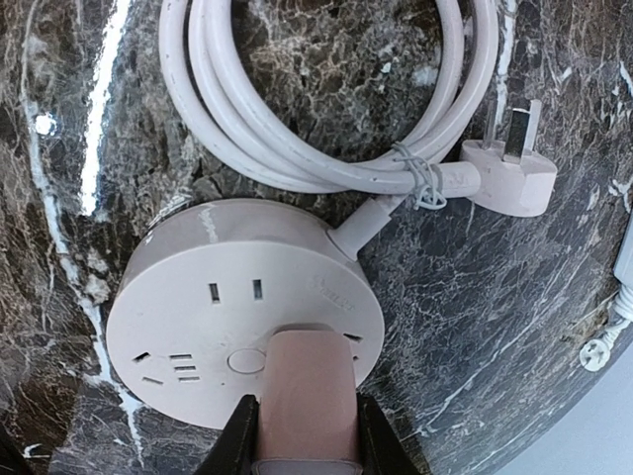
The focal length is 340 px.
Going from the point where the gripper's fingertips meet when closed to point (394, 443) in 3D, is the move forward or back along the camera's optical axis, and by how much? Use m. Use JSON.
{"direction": "back", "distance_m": 0.028}

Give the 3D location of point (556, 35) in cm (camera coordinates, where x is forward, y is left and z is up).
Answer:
(9.7, -10.4, 8.5)

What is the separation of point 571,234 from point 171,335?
0.21 m

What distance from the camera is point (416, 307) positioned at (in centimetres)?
15.7

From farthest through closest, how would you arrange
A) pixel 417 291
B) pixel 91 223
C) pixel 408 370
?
pixel 408 370, pixel 417 291, pixel 91 223

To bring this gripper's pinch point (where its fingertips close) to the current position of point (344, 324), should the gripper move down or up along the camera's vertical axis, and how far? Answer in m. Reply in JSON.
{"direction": "up", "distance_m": 0.024}

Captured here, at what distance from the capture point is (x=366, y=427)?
7.4cm

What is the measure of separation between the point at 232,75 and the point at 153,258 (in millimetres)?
53

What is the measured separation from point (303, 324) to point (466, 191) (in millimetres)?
67

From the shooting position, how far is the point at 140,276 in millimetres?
84

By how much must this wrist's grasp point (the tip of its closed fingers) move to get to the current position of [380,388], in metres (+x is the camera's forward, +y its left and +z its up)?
(0.094, -0.044, -0.038)

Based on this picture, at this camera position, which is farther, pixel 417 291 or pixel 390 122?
pixel 417 291

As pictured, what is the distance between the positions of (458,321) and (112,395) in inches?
7.71

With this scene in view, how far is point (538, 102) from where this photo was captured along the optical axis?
10.5 centimetres

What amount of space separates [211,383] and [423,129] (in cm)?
11.4

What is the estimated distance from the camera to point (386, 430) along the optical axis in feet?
0.23

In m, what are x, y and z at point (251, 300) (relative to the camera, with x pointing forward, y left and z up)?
(0.094, 0.016, -0.018)

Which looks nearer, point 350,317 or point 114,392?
point 350,317

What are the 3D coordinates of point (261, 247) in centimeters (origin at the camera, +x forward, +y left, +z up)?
(8.6, 1.2, -0.2)

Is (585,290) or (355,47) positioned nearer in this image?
(355,47)

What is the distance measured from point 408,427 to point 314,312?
19.9 centimetres

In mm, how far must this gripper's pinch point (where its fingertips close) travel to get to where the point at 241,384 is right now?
31

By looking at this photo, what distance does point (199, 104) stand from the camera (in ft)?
0.28

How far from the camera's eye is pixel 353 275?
0.10 m

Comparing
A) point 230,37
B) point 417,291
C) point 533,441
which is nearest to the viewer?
point 230,37

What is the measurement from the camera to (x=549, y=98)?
4.42 inches

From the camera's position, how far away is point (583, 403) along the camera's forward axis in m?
0.38
